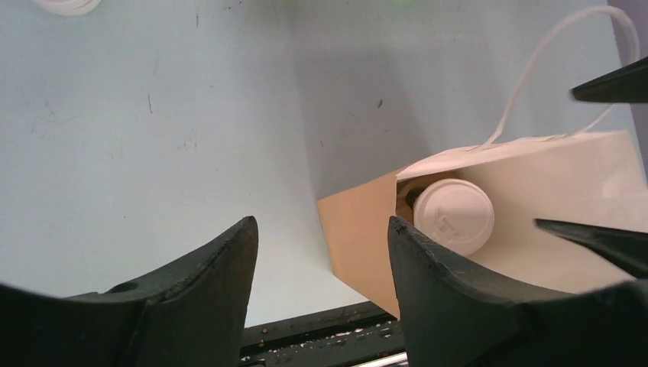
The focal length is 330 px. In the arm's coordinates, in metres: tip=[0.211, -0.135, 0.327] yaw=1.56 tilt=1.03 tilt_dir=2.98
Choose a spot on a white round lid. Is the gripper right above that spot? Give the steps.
White round lid: pixel (453, 206)
Where the gripper would land: (270, 228)
Error right in the picture ~ 0.196 m
Error up in the picture ~ 0.022 m
Picture right, in the arm's axes = (cos(yaw), sin(yaw)) = (cos(1.56), sin(1.56)) = (0.011, 1.000)
Picture up, in the arm's axes = (-sin(yaw), cos(yaw)) = (-1.000, 0.011)
Move = error right * picture right + error up * picture up = 0.196 * (0.011, 1.000) + 0.022 * (-1.000, 0.011) = (-0.020, 0.196) m
Target = tip + move = (0.211, -0.135) + (-0.020, 0.196) = (0.191, 0.061) m
Length of the move = sqrt((-0.020)**2 + 0.196**2) = 0.197 m
Lined up (within 0.02 m)? 0.197 >= 0.02, so no
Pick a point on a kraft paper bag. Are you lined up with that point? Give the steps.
Kraft paper bag: pixel (539, 175)
Where the gripper would land: (270, 228)
Error right in the picture ~ 0.268 m
Error up in the picture ~ 0.052 m
Picture right, in the arm's axes = (cos(yaw), sin(yaw)) = (cos(1.56), sin(1.56)) = (0.011, 1.000)
Picture up, in the arm's axes = (-sin(yaw), cos(yaw)) = (-1.000, 0.011)
Move = error right * picture right + error up * picture up = 0.268 * (0.011, 1.000) + 0.052 * (-1.000, 0.011) = (-0.049, 0.269) m
Target = tip + move = (0.211, -0.135) + (-0.049, 0.269) = (0.162, 0.134) m
Length of the move = sqrt((-0.049)**2 + 0.269**2) = 0.273 m
Lined up (within 0.02 m)? 0.273 >= 0.02, so no
